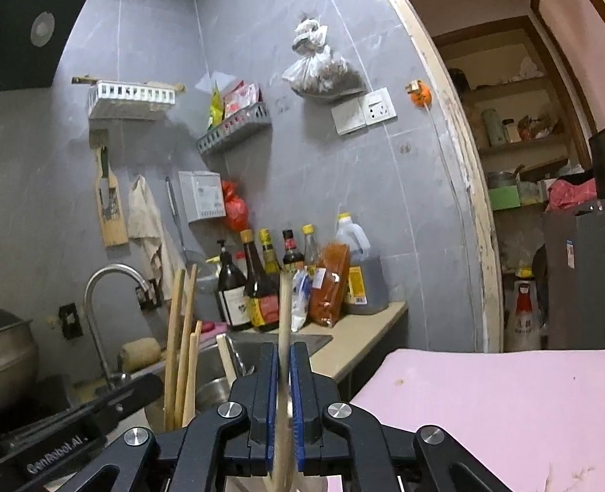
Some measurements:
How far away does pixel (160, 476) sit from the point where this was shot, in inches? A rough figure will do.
2 inches

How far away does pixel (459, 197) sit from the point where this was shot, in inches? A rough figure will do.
25 inches

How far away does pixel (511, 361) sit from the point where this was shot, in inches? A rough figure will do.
12 inches

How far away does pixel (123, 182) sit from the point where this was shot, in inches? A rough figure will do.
29 inches

